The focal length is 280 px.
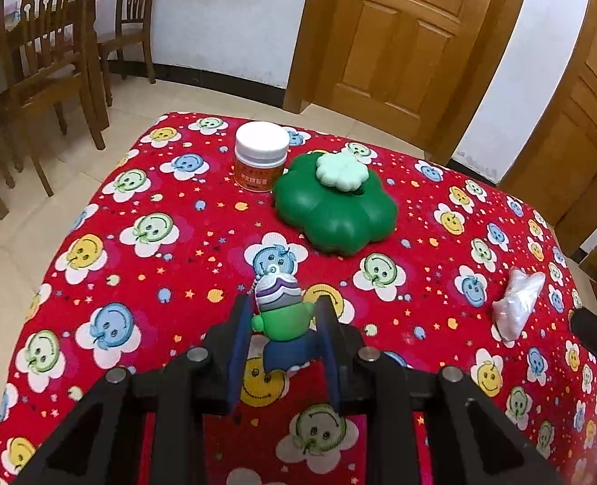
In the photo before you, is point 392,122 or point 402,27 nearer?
point 402,27

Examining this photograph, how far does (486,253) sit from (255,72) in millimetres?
1543

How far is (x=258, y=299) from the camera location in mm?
114

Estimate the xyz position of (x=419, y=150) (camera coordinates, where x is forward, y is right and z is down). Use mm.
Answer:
(1507, 743, -548)

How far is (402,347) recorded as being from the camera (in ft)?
0.50

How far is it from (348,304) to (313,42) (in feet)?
4.82

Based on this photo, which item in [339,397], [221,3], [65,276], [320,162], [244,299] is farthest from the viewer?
[221,3]

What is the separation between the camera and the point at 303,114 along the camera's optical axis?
1484 millimetres

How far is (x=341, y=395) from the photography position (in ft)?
0.21

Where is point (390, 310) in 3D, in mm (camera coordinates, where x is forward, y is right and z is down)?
(169, 59, 44)

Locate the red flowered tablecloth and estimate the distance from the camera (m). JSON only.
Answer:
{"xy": [156, 249], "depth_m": 0.159}

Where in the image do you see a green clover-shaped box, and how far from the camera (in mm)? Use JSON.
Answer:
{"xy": [336, 208], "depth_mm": 182}

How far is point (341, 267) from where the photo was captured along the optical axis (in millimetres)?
182

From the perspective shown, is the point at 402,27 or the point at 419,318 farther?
the point at 402,27

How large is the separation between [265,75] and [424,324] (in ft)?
5.11

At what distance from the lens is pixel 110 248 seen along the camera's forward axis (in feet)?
0.50

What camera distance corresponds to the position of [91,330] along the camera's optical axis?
11.7cm

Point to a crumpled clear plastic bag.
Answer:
[516, 301]

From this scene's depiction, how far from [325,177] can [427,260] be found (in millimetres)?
102

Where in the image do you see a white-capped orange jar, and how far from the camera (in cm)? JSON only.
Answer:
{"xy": [261, 159], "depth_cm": 18.7}

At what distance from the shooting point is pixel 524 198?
1.44 metres
